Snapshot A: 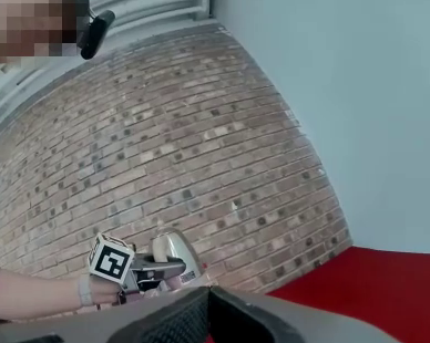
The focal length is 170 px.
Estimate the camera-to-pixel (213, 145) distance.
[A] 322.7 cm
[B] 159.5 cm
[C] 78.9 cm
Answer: [C]
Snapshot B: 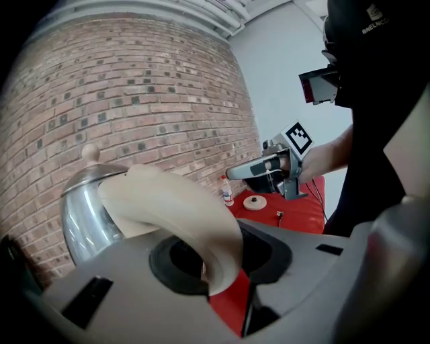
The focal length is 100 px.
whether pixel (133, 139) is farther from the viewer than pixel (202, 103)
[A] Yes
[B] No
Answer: [B]
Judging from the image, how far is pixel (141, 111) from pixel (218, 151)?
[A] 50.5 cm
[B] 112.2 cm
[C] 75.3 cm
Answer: [A]
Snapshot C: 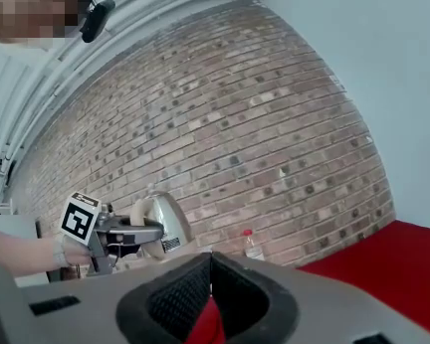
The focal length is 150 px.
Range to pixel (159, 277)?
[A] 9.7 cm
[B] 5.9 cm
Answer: [B]
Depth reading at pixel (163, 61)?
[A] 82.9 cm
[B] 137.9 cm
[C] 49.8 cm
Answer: [A]
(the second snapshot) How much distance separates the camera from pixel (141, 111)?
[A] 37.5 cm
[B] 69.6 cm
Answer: [A]
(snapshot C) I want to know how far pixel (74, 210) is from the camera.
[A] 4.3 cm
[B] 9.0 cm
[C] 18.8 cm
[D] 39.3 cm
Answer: [C]
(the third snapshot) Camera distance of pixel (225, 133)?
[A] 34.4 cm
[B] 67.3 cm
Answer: [B]
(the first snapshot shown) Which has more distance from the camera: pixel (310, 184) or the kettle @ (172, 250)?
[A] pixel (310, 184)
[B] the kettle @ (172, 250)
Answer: [A]
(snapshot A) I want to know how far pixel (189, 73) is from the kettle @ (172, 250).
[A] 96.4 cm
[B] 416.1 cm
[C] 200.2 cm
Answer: [A]
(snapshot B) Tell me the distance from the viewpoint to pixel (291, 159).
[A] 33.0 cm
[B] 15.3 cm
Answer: [B]
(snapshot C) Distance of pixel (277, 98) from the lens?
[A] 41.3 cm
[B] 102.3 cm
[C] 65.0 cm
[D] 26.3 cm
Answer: [C]
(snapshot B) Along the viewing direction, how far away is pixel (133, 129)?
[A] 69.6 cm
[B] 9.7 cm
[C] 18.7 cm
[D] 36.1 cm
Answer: [D]
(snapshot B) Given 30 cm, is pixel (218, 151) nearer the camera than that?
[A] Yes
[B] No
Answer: [B]
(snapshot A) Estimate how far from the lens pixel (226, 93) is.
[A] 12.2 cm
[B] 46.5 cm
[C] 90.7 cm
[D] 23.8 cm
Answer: [C]
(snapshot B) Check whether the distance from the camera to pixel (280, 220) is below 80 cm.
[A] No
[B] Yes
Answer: [B]
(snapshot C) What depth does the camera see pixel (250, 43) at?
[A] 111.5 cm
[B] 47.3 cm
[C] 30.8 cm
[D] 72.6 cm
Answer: [D]
